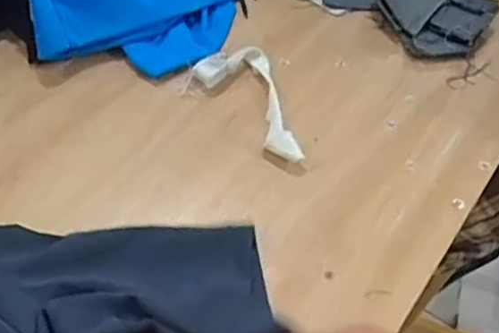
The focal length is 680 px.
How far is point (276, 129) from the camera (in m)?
0.675
